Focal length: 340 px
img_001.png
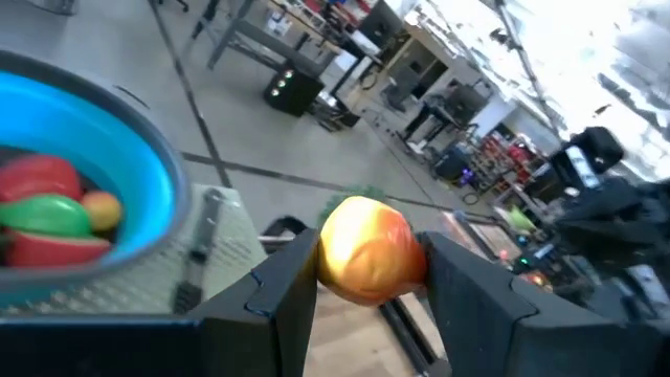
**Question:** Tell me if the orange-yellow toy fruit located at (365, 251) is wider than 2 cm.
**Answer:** Yes

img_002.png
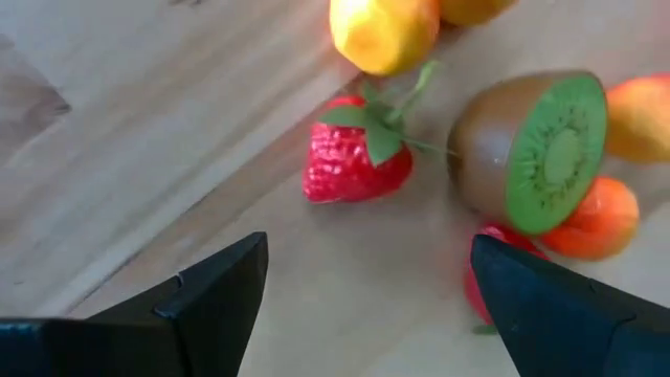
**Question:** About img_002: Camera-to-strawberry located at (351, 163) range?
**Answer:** Roughly 9.1 cm from the viewpoint.

